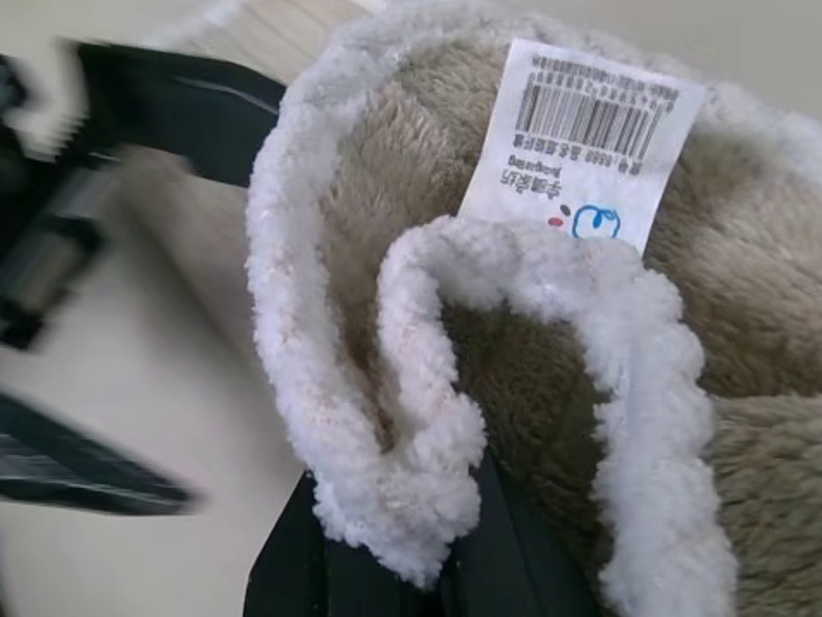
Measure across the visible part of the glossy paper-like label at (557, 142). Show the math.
True span ≈ 2.6 cm
Endpoints: (489, 123), (670, 174)
Span in the image = √((670 - 489)² + (174 - 123)²) = 188 px
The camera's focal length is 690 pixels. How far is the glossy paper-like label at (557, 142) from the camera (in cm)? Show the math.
Distance = focal length · true span / span in the image = 690 · 2.6 / 188 = 9.5 cm
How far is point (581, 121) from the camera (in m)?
0.10
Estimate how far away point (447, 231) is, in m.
0.08
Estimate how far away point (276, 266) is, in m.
0.07
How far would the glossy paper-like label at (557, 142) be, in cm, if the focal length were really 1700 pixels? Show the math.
Distance = focal length · true span / span in the image = 1700 · 2.6 / 188 = 23.5 cm
